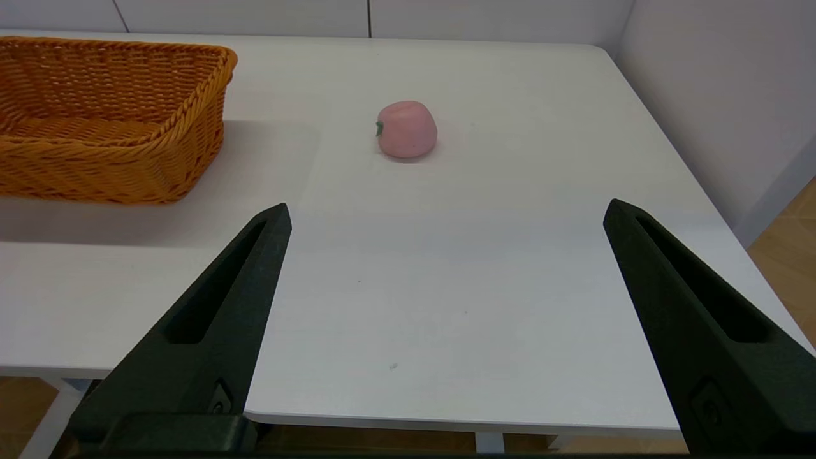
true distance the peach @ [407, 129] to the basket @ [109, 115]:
13.3 inches
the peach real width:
2.4 inches
